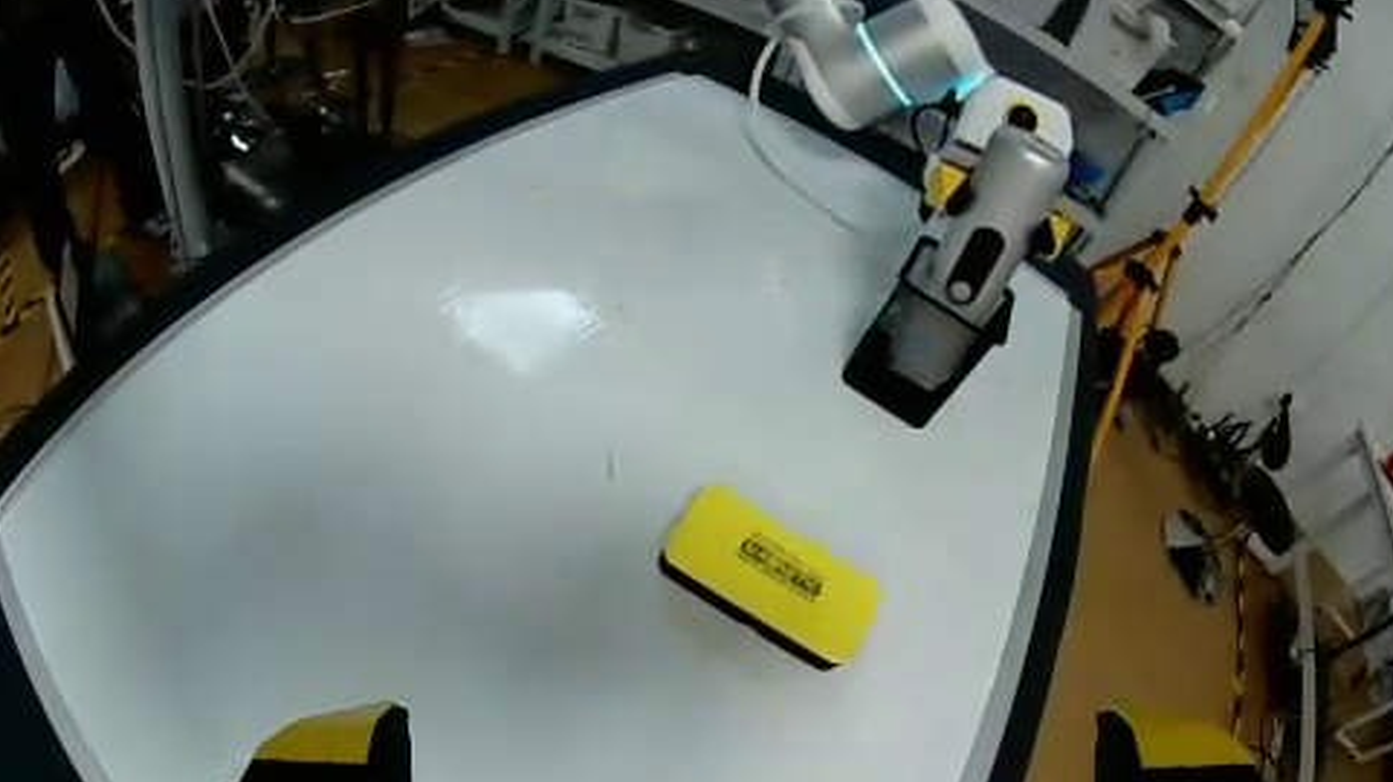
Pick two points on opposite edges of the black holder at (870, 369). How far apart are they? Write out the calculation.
Physical span: about 7.3 cm
Edges: (881, 307), (974, 367)
Span in the image = sqrt((974 - 881)^2 + (367 - 307)^2) = 111 px
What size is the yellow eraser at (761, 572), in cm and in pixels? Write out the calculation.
Physical span: about 11.1 cm
Edges: (677, 519), (866, 638)
Span in the image = sqrt((866 - 677)^2 + (638 - 519)^2) = 223 px
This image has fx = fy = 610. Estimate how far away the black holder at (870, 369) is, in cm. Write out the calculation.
Distance from the camera = focal length * physical span / span in the image = 610 * 7.3 / 111 = 40.1 cm
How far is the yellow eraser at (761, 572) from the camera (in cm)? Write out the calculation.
Distance from the camera = focal length * physical span / span in the image = 610 * 11.1 / 223 = 30.4 cm
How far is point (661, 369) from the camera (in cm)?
38.3
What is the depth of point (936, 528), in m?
0.378
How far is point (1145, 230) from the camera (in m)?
1.864
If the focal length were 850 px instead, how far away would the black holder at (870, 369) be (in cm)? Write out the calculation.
Distance from the camera = focal length * physical span / span in the image = 850 * 7.3 / 111 = 55.9 cm
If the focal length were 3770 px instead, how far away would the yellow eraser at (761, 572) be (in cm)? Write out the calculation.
Distance from the camera = focal length * physical span / span in the image = 3770 * 11.1 / 223 = 187.7 cm
